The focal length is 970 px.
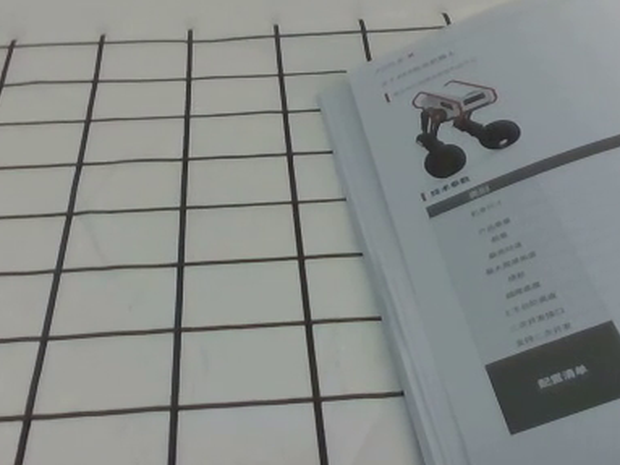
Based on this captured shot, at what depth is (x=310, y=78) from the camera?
53.8 cm

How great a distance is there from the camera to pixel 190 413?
0.345 m

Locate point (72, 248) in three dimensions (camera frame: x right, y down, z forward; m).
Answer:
(-0.103, 0.007, 0.425)

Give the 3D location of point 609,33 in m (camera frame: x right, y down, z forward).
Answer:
(0.142, -0.094, 0.477)

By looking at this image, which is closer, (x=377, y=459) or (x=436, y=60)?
(x=377, y=459)

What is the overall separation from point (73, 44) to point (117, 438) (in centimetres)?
30.8

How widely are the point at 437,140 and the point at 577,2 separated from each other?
0.119m

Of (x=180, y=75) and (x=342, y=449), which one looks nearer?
(x=342, y=449)

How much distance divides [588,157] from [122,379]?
205 mm

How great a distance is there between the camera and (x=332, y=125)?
493 millimetres

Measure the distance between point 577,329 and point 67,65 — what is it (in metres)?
0.341

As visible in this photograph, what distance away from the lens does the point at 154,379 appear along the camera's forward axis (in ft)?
1.180

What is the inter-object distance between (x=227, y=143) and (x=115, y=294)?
12.0cm

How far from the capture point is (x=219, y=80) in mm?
540

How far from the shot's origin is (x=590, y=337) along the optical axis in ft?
1.092

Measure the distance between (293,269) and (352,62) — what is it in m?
0.184

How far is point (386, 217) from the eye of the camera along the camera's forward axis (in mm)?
424

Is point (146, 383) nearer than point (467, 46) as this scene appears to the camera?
Yes

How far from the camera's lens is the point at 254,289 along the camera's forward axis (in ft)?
1.310

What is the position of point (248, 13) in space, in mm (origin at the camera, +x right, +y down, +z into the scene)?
(-36, -129, 590)

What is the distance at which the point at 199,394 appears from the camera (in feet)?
1.158
